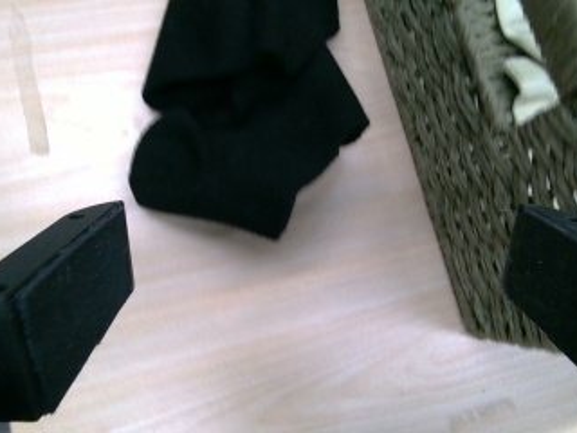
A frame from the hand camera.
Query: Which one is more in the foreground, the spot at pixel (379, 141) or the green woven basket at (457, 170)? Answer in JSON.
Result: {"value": "green woven basket at (457, 170)"}
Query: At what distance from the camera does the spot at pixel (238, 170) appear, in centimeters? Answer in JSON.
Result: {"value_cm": 20.0}
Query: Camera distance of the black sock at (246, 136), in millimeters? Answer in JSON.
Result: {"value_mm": 214}
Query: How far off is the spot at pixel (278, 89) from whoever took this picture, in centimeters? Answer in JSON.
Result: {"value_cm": 22.6}
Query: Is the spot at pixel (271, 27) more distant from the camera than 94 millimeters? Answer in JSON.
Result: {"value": true}
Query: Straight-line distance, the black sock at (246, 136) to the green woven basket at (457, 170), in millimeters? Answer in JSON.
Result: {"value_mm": 111}
